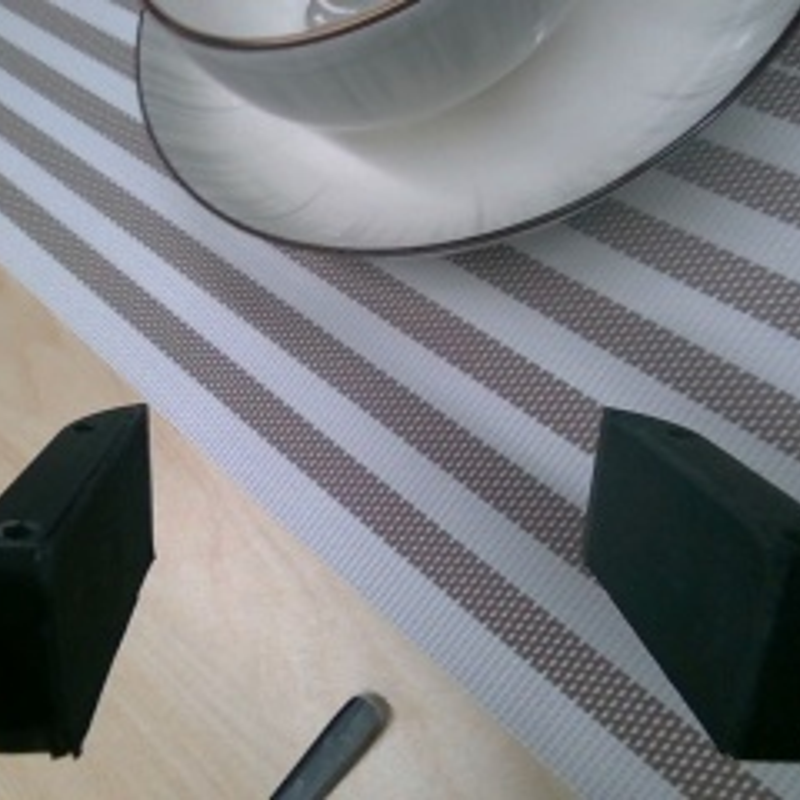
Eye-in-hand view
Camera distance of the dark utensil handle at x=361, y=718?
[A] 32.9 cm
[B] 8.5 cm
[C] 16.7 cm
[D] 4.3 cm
[C] 16.7 cm
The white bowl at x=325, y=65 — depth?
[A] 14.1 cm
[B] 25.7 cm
[A] 14.1 cm
